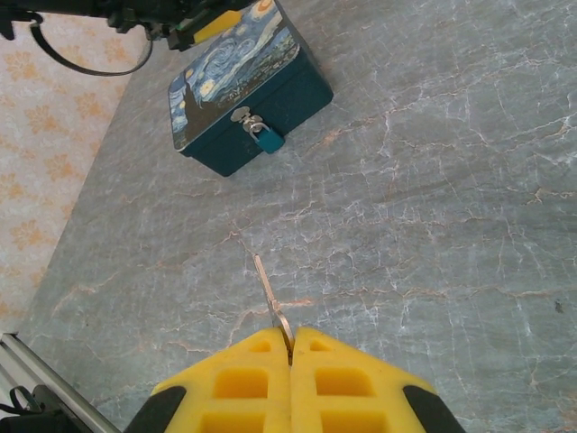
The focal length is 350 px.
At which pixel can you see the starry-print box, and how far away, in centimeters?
(236, 81), 36.6 centimeters

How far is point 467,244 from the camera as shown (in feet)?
0.845

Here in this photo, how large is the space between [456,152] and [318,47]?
233 millimetres

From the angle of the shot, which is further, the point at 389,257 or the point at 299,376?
the point at 389,257

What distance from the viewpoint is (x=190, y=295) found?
403 millimetres

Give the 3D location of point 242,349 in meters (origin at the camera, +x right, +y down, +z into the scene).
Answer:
(-0.011, 0.030, 0.078)

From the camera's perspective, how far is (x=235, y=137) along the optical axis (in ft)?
1.272

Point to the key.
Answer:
[271, 292]

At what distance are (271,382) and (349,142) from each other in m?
0.309

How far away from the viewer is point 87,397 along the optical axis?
443 mm

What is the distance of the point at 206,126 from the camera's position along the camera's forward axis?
14.59 inches

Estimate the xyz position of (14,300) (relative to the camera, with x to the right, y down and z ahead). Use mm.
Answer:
(-519, 163, 653)

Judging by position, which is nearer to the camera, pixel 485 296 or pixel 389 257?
pixel 485 296

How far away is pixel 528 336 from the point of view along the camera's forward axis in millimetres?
219

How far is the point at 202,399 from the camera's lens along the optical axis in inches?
2.38

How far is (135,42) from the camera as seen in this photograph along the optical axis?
2.628 feet

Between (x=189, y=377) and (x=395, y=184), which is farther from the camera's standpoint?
(x=395, y=184)

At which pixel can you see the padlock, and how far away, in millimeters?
[268,137], 389 millimeters

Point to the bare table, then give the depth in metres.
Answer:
(451,199), 0.276 metres

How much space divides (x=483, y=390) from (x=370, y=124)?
239mm
